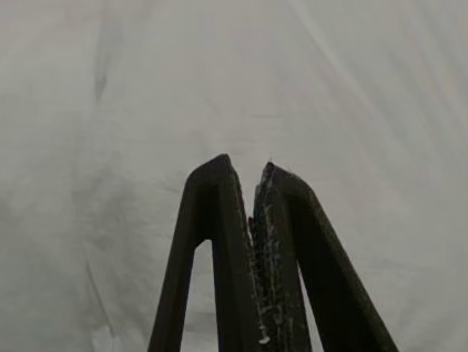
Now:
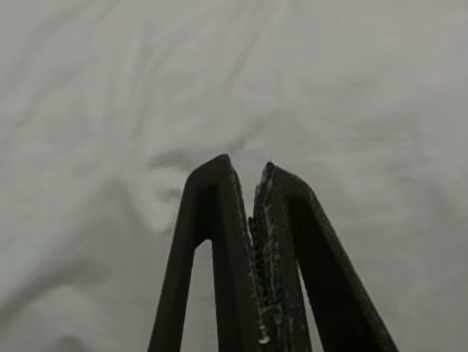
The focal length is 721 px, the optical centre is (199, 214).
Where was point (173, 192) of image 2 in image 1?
out of view
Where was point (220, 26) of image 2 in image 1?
out of view
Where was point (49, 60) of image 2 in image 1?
out of view
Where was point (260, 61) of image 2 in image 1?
out of view
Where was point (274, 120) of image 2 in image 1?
out of view
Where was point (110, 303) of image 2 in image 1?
out of view
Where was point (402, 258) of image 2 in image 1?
out of view
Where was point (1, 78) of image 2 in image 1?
out of view
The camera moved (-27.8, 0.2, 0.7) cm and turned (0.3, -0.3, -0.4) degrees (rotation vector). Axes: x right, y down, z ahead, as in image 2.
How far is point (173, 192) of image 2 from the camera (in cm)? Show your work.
Same point in image 1: out of view, so can't triangulate
Depth ≈ 45.2 cm
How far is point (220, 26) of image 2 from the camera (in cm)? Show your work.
Same point in image 1: out of view, so can't triangulate
Depth ≈ 50.4 cm
